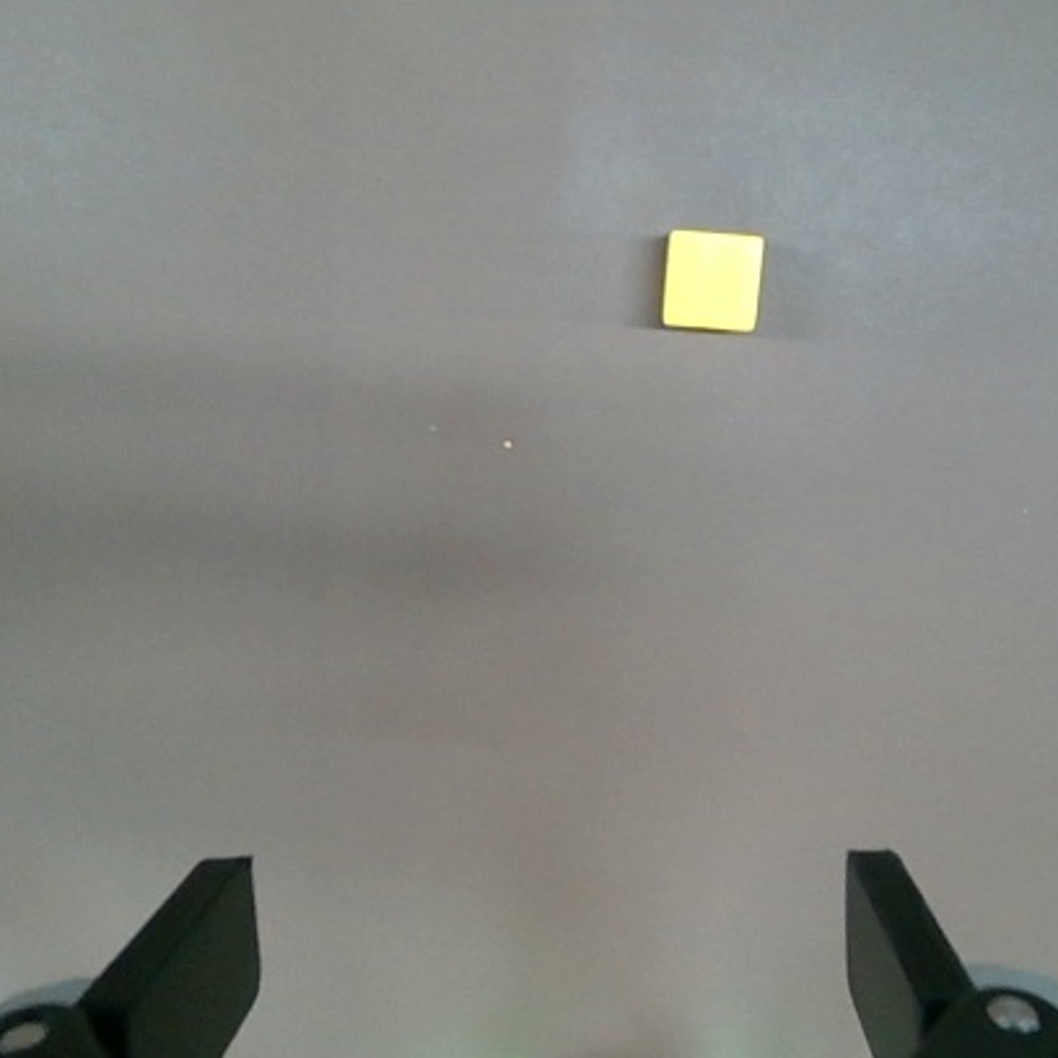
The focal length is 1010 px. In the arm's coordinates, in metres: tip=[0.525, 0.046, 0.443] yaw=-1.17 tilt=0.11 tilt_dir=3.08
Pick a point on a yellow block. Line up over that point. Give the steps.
Yellow block: at (711, 270)
Spot straight below the gripper: (629, 447)
Error right in the picture ≈ 0.046 m
Error up in the picture ≈ 0.101 m
Picture right, in the arm's axes = (cos(yaw), sin(yaw)) = (cos(-1.17), sin(-1.17)) = (0.390, -0.921)
Picture up, in the arm's axes = (-sin(yaw), cos(yaw)) = (0.921, 0.390)
Move = error right × picture right + error up × picture up = 0.046 × (0.390, -0.921) + 0.101 × (0.921, 0.390) = (0.111, -0.003) m
Goal = tip + move = (0.525, 0.046) + (0.111, -0.003) = (0.636, 0.043) m
Length of the move = √(0.111² + (-0.003)²) = 0.111 m
Lined up already (within 0.02 m)? 0.111 ≥ 0.02, so no
